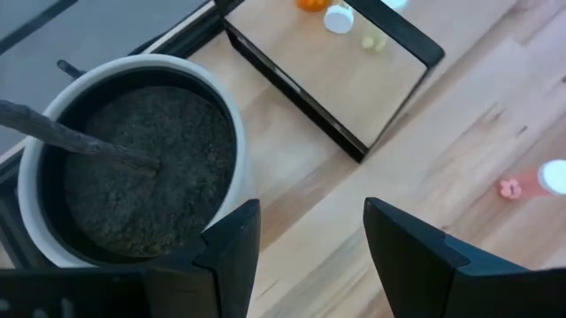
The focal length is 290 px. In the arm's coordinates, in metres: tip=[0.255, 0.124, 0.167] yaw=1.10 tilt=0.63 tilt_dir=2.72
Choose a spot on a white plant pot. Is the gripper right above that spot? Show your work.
White plant pot: pixel (133, 159)
Spot straight below the gripper: (304, 232)
Gap right in the picture: about -0.097 m
Gap up in the picture: about 0.035 m
Picture right, in the arm's axes = (cos(yaw), sin(yaw)) = (cos(1.10), sin(1.10)) = (0.454, 0.891)
Picture up, in the arm's axes = (-sin(yaw), cos(yaw)) = (-0.891, 0.454)
Move = gap right * picture right + gap up * picture up = -0.097 * (0.454, 0.891) + 0.035 * (-0.891, 0.454) = (-0.075, -0.071) m
Goal = tip + move = (0.255, 0.124) + (-0.075, -0.071) = (0.180, 0.053) m
Length of the move = sqrt((-0.075)^2 + (-0.071)^2) = 0.103 m
Lined up (within 0.02 m)? 0.103 >= 0.02, so no
